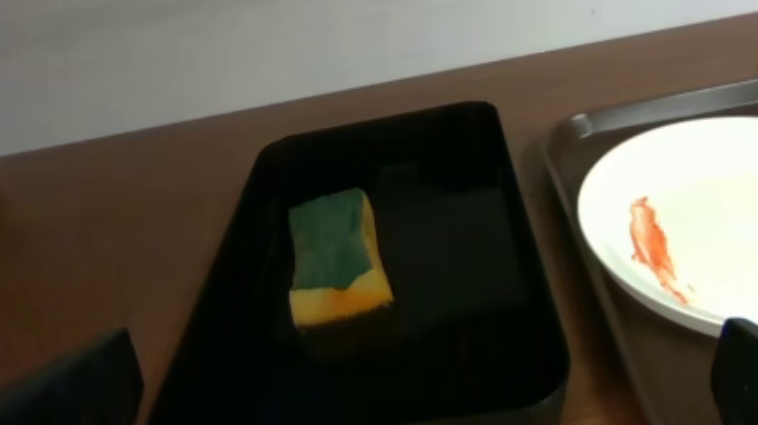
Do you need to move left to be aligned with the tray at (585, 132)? No.
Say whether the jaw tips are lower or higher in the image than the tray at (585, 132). Lower.
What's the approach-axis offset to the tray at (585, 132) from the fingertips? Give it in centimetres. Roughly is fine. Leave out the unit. 34
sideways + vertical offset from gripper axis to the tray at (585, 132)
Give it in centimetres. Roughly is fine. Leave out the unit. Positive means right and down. [12, 12]
